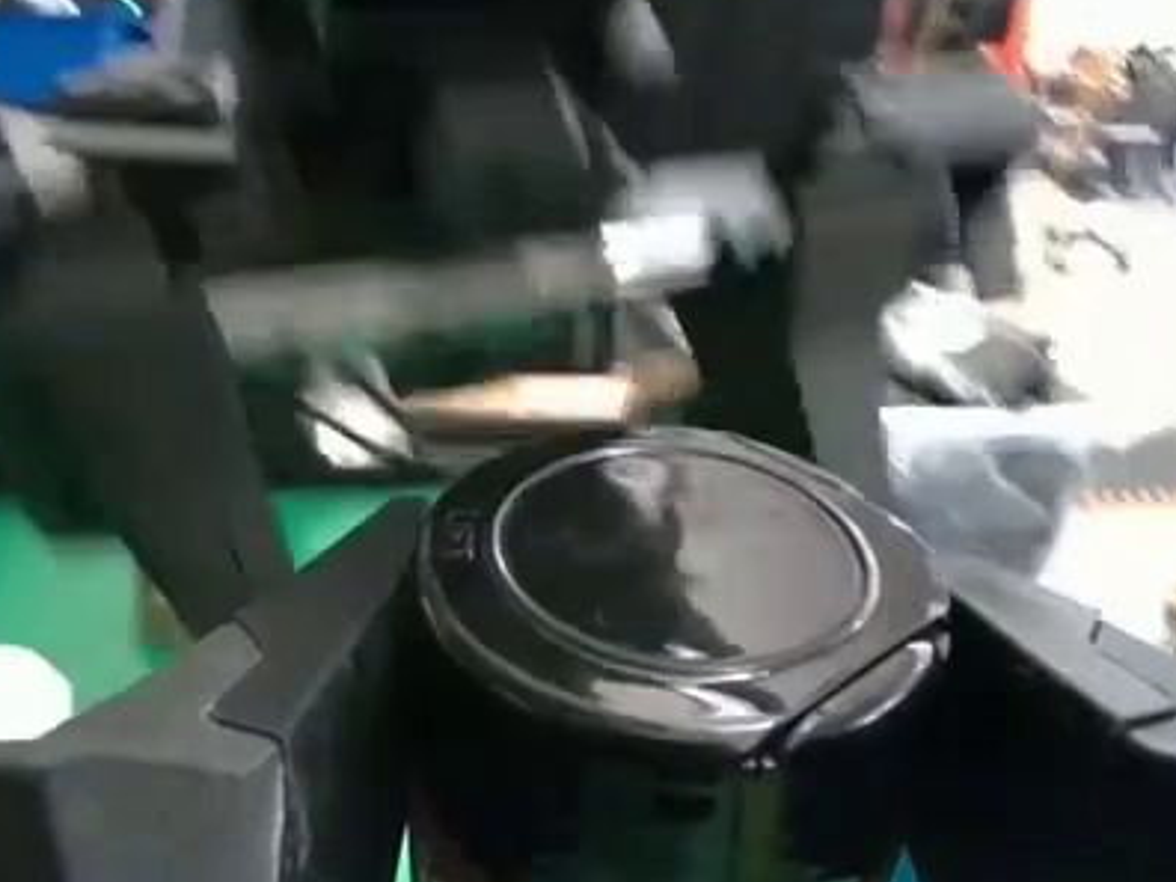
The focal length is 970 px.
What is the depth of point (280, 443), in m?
0.60
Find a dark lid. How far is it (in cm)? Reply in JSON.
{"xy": [672, 583], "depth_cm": 7.8}
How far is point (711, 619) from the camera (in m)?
0.07
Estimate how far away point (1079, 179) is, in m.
4.82
